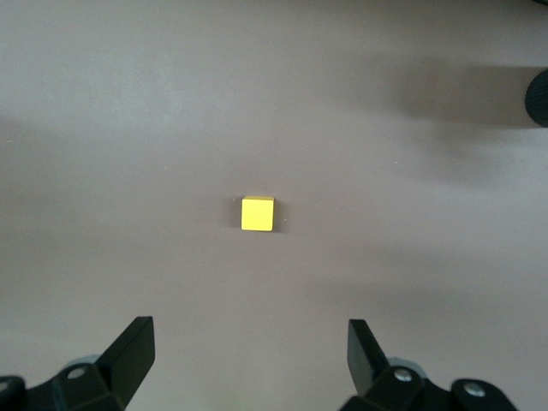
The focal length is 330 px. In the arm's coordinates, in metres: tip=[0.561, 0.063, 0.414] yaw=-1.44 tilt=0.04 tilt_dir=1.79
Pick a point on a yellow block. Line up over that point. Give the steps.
Yellow block: pixel (258, 209)
Spot straight below the gripper: (278, 211)
Gap right in the picture ≈ -0.033 m
Gap up in the picture ≈ 0.009 m
Picture right, in the arm's axes = (cos(yaw), sin(yaw)) = (cos(-1.44), sin(-1.44)) = (0.130, -0.991)
Picture up, in the arm's axes = (-sin(yaw), cos(yaw)) = (0.991, 0.130)
Move = gap right × picture right + gap up × picture up = -0.033 × (0.130, -0.991) + 0.009 × (0.991, 0.130) = (0.005, 0.034) m
Goal = tip + move = (0.561, 0.063) + (0.005, 0.034) = (0.566, 0.097) m
Distance to move = √(0.005² + 0.034²) = 0.034 m
Lined up before the move (within 0.02 m)? 0.034 ≥ 0.02, so no
